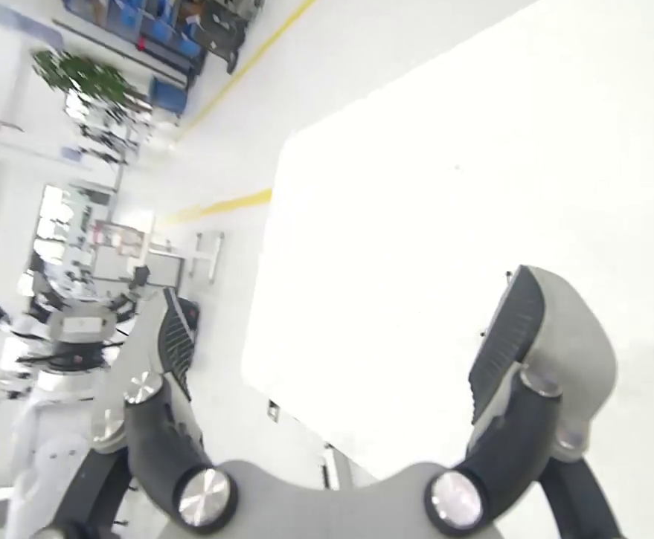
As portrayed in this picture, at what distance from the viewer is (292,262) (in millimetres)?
691

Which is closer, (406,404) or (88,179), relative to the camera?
(406,404)

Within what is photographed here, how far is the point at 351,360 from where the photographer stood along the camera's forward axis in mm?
508

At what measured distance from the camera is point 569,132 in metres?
0.32

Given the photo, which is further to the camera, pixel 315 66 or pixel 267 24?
pixel 267 24

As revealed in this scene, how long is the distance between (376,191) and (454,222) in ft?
0.53

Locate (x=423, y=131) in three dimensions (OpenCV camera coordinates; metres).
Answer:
(0.139, -0.198, 0.465)

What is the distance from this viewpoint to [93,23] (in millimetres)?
4084

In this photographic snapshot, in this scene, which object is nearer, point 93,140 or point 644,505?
point 644,505

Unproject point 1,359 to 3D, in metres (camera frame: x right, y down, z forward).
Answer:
(-5.143, 1.418, 5.433)

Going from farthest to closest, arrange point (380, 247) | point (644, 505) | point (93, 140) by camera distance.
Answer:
point (93, 140) > point (380, 247) > point (644, 505)

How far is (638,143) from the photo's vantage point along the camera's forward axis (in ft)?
0.89

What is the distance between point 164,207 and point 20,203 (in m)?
3.10

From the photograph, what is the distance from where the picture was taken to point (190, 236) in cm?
374.3

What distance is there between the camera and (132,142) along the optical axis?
5613 mm

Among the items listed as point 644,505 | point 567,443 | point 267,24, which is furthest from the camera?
point 267,24

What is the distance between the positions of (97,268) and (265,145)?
1983 millimetres

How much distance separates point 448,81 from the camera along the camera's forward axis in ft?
1.45

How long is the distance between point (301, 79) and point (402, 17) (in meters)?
0.93

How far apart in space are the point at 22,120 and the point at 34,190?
1.16 meters

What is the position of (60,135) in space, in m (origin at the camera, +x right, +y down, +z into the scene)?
(-4.510, -2.282, 5.713)

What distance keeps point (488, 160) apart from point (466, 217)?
69 mm

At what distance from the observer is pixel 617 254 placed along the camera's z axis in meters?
0.27
